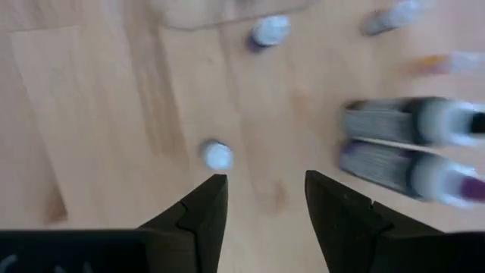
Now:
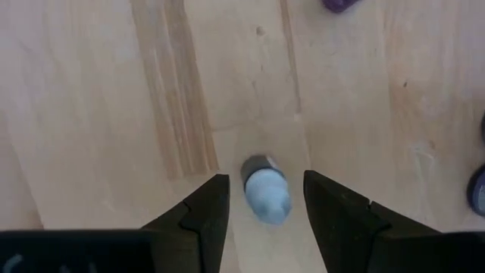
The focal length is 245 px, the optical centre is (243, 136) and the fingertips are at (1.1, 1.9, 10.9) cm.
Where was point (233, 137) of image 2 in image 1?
[195, 127]
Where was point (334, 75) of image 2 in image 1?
[257, 89]
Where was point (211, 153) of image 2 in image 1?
[181, 137]
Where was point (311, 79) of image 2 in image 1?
[243, 91]
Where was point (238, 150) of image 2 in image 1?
[198, 135]
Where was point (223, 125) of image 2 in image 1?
[189, 120]
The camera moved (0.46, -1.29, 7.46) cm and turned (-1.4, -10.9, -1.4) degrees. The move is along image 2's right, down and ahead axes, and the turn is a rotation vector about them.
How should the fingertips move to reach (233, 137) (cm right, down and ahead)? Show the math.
Same point in image 1: (195, 127)
Lens distortion: small
Corrected for the turn = (195, 127) rotated by (1.4, 10.9, 1.4) degrees = (242, 121)
Parallax in y = 121 − 137 = -16 px
Pixels from centre = 121 − 136 = -15 px
Depth = (focal length × move down − pixels from centre × move ahead) ÷ parallax = (245 × (-1.29) − (-15) × 7.46) ÷ (-16) = (-316.05 − (-111.9)) ÷ (-16) = -204.15 ÷ (-16) = 12.8 cm
Right of the camera = (x − centre x) × depth ÷ focal length = (233 − 243) × 12.8 ÷ 245 = -0.5 cm
Down from the camera = (y − centre y) × depth ÷ focal length = (137 − 136) × 12.8 ÷ 245 = 0.1 cm
Offset = (right, down, depth) − fingertips = (-0.5, 0.1, 12.8) − (1.1, 1.9, 10.9) = (-1.6, -1.8, 1.9) cm
Would the fingertips close on that exact spot? no
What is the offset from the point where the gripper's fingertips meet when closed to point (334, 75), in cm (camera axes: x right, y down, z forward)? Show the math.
Same point in image 1: (257, 89)
Lens distortion: small
Corrected for the turn = (257, 89) rotated by (1.4, 10.9, 1.4) degrees = (306, 82)
Parallax in x = 306 − 334 = -28 px
Pixels from centre = 306 − 243 = 63 px
Depth = (focal length × move right − pixels from centre × move ahead) ÷ parallax = (245 × 0.46 − 63 × 7.46) ÷ (-28) = (112.7 − 469.98) ÷ (-28) = -357.28 ÷ (-28) = 12.8 cm
Right of the camera = (x − centre x) × depth ÷ focal length = (334 − 243) × 12.8 ÷ 245 = 4.8 cm
Down from the camera = (y − centre y) × depth ÷ focal length = (75 − 136) × 12.8 ÷ 245 = -3.2 cm
Offset = (right, down, depth) − fingertips = (4.8, -3.2, 12.8) − (1.1, 1.9, 10.9) = (3.7, -5.1, 1.9) cm
Would the fingertips close on that exact spot? no
